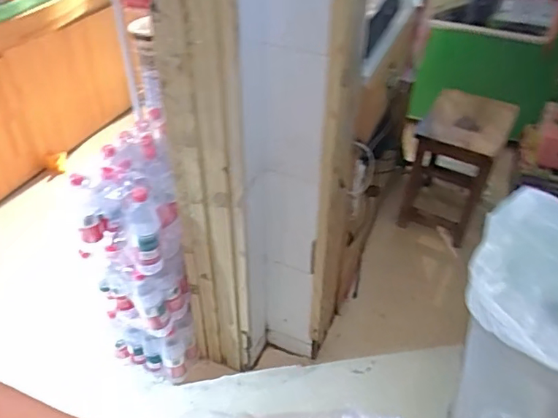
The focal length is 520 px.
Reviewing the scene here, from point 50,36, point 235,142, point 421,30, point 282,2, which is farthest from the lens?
point 50,36

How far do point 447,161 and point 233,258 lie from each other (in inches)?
46.84

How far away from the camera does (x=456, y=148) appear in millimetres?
1655

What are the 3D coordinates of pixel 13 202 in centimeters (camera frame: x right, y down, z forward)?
(-109.9, -2.9, 215.3)

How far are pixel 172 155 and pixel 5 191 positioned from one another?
1.355m

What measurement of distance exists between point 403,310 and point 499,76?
1.085 metres

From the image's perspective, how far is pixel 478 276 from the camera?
2.512 feet

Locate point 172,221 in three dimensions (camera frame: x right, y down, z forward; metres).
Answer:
(-0.265, 0.030, 1.297)

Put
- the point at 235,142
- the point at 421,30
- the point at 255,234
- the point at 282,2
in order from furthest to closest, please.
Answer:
the point at 421,30
the point at 255,234
the point at 282,2
the point at 235,142

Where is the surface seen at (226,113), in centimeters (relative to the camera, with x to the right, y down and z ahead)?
(-10.0, -18.2, 99.4)

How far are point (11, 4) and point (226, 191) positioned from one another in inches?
49.86

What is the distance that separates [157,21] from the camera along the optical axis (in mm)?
922

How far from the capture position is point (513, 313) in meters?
0.713

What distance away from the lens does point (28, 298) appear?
2.139 meters

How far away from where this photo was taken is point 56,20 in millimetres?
2039

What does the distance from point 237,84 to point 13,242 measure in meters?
1.617

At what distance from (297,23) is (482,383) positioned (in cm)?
89.3

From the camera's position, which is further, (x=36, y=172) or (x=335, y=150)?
(x=36, y=172)

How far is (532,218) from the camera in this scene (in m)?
0.809

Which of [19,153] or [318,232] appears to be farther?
[19,153]

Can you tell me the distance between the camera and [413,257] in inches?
76.35

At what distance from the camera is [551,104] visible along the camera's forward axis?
6.808 ft

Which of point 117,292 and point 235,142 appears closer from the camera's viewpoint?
point 235,142
